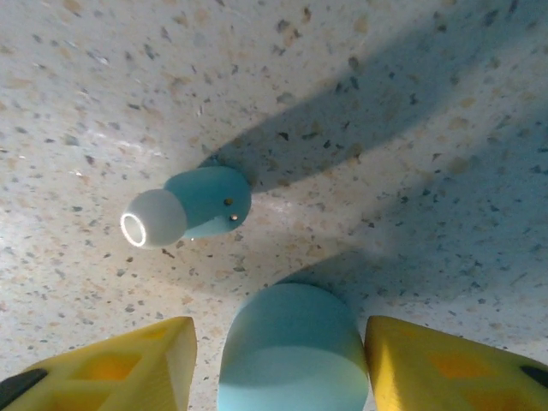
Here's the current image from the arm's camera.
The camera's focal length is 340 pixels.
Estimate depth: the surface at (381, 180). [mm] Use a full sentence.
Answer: The camera is separated from the surface at (381, 180) by 79 millimetres.
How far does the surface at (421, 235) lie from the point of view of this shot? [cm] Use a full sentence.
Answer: The surface at (421, 235) lies at roughly 8.7 centimetres from the camera.
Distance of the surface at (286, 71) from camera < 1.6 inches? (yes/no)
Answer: no
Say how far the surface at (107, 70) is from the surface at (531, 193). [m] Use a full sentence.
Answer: A straight line from the surface at (107, 70) to the surface at (531, 193) would be 0.099 metres long.
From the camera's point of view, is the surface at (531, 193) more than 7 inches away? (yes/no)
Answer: no
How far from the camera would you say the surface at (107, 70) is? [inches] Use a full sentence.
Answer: The z-distance from the camera to the surface at (107, 70) is 2.7 inches.
